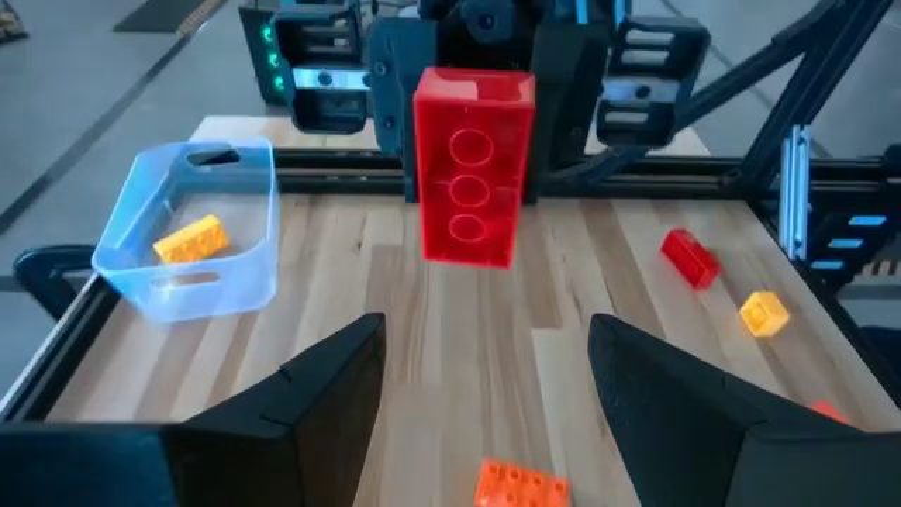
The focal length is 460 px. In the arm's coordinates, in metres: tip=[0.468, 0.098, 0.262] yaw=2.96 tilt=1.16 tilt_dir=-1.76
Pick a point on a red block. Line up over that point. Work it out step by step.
Red block: pixel (473, 104)
Going straight down, the gripper lands: below the image
Offset right in the image ≈ -0.004 m
Offset up in the image ≈ 0.051 m
Image right, in the arm's axes = (cos(yaw), sin(yaw)) = (cos(2.96), sin(2.96)) = (-0.984, 0.181)
Image up, in the arm's axes = (-sin(yaw), cos(yaw)) = (-0.181, -0.984)
Move = offset right · image right + offset up · image up = -0.004 · (-0.984, 0.181) + 0.051 · (-0.181, -0.984) = (-0.005, -0.051) m
Goal = tip + move = (0.468, 0.098) + (-0.005, -0.051) = (0.463, 0.047) m
Distance to move = √((-0.005)² + (-0.051)²) = 0.051 m
Lined up before moving (within 0.02 m)? 0.051 ≥ 0.02, so no
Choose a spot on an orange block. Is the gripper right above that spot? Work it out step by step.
Orange block: pixel (514, 486)
Going straight down, the gripper lands: below the image
Offset right in the image ≈ 0.034 m
Offset up in the image ≈ 0.056 m
Image right, in the arm's axes = (cos(yaw), sin(yaw)) = (cos(2.96), sin(2.96)) = (-0.984, 0.181)
Image up, in the arm's axes = (-sin(yaw), cos(yaw)) = (-0.181, -0.984)
Move = offset right · image right + offset up · image up = 0.034 · (-0.984, 0.181) + 0.056 · (-0.181, -0.984) = (-0.044, -0.049) m
Goal = tip + move = (0.468, 0.098) + (-0.044, -0.049) = (0.424, 0.049) m
Distance to move = √((-0.044)² + (-0.049)²) = 0.066 m
Lined up (within 0.02 m)? 0.066 ≥ 0.02, so no
